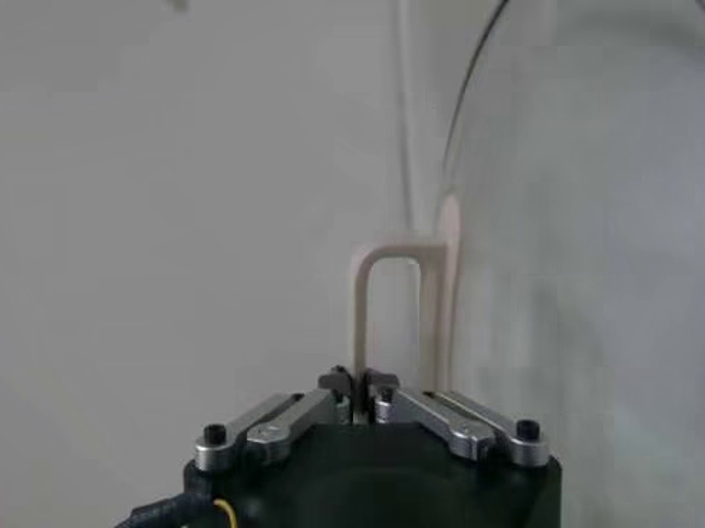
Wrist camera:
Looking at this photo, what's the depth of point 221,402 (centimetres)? 61.8 cm.
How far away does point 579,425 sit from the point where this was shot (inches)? 9.0 in.
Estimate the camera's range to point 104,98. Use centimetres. 54.8 cm.
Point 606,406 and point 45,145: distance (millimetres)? 627 mm.
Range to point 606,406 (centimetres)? 20.5 cm.
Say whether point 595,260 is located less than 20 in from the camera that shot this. Yes.
